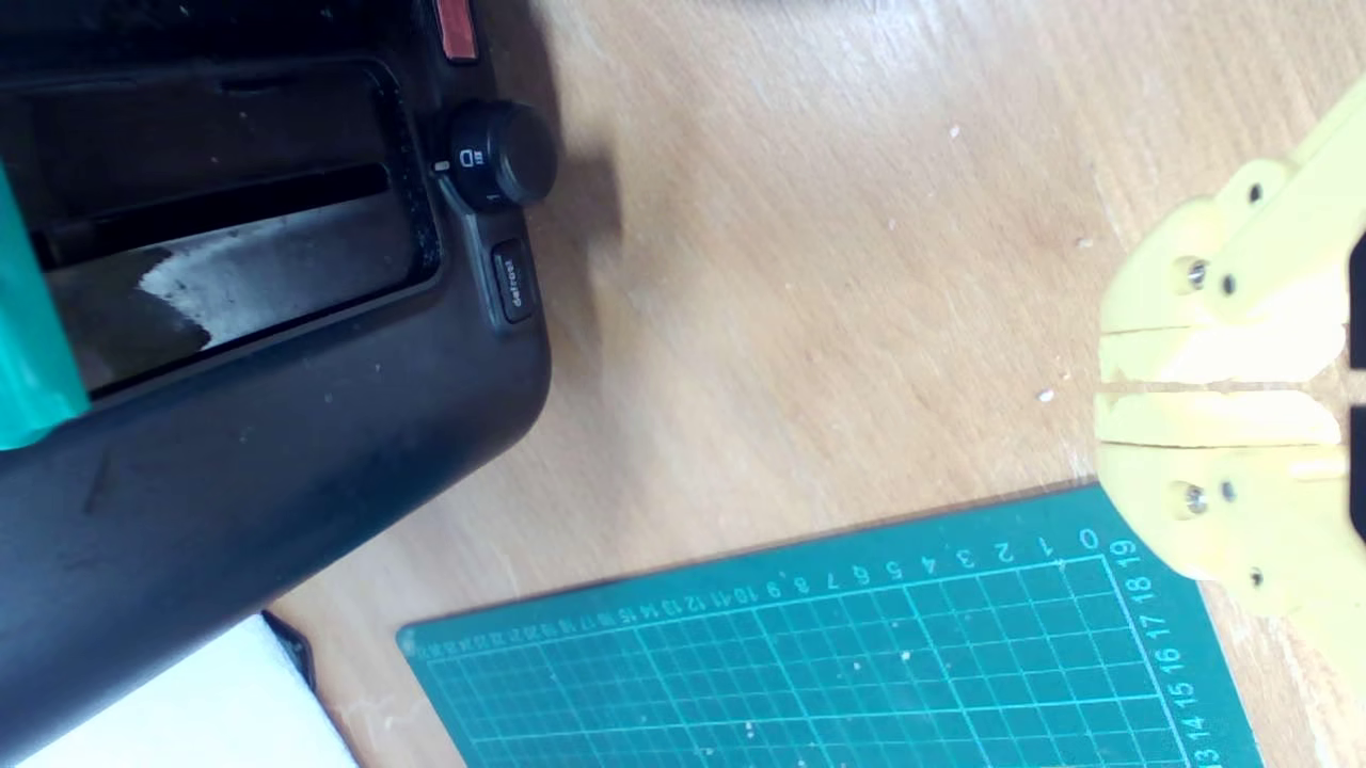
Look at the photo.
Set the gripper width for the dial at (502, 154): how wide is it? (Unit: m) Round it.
Around 0.04m, I'd say.
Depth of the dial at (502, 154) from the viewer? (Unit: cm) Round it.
About 26cm.
